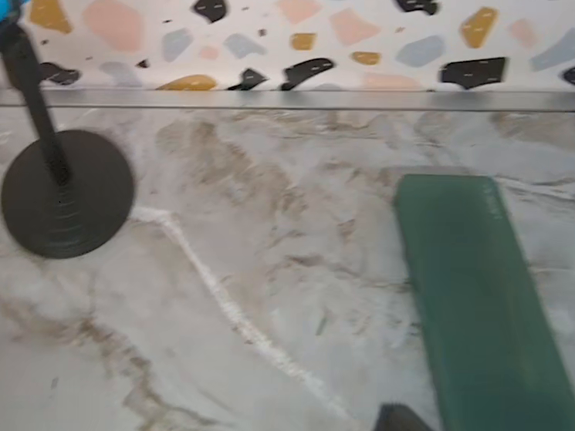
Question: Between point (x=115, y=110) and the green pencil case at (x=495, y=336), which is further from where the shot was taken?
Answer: point (x=115, y=110)

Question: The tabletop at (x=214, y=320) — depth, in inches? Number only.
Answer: 14.9

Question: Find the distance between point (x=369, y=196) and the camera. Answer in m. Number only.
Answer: 0.451

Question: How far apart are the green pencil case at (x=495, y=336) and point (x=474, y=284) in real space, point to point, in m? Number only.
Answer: 0.032

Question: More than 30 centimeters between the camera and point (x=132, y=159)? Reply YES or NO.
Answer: YES

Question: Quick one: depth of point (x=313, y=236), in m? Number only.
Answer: 0.426

